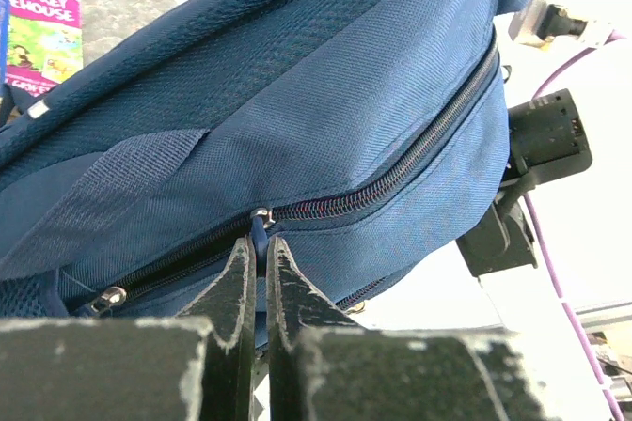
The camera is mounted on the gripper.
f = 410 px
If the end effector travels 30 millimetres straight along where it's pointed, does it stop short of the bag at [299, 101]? yes
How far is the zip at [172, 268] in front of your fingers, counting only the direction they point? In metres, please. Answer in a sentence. The forward offset of the zip at [172, 268] from the gripper's fingertips along the gripper's axis is 0.013 metres.
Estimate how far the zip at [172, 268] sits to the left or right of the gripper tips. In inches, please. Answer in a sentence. The lateral move that lines the hand up with the zip at [172, 268] is 1.7 inches to the left.
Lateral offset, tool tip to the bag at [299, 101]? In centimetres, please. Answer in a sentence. The lateral move that lines the hand up with the bag at [299, 101] is 1.5 centimetres to the right.
